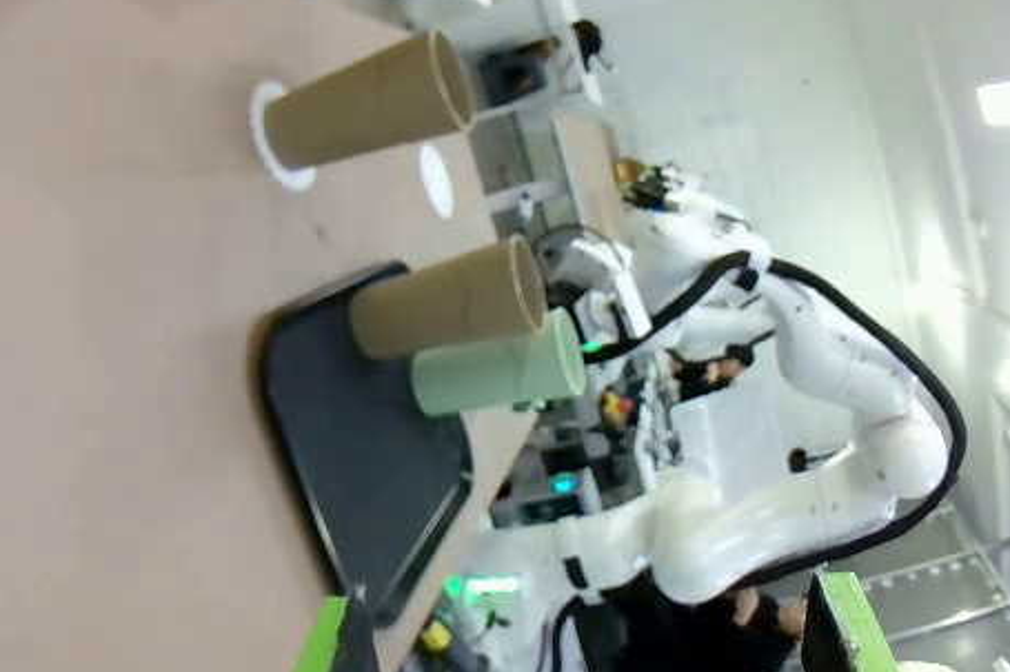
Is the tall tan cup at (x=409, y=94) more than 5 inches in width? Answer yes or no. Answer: No.
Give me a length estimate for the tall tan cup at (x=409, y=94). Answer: 7 inches.
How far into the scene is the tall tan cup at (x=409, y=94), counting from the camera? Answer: 23 inches.
